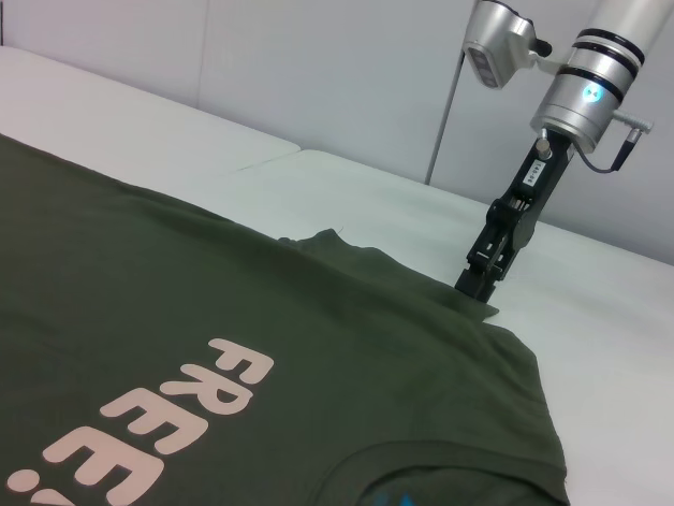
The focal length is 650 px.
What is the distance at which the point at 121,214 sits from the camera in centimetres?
57.5

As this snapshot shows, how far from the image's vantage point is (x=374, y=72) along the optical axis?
852mm

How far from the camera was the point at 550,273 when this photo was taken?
2.192ft

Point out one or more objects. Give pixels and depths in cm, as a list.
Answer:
- sleeve (339, 249): 59.5 cm
- pale wall (319, 72): 88.3 cm

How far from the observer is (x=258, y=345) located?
1.421ft

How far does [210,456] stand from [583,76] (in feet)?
1.222

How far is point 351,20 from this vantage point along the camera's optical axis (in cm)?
84.4

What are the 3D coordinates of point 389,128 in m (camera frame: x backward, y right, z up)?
(-0.867, 0.069, 0.165)

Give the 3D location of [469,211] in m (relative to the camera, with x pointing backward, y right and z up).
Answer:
(-0.804, 0.162, 0.051)

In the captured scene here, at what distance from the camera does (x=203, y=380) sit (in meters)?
0.387

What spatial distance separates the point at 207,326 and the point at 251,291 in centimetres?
6.4

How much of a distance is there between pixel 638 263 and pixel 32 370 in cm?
64.3

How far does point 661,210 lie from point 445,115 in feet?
0.907

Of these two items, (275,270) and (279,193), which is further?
(279,193)

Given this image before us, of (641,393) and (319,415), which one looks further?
(641,393)

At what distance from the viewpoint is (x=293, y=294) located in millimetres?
505

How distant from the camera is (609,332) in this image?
569 mm

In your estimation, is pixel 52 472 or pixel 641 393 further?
pixel 641 393
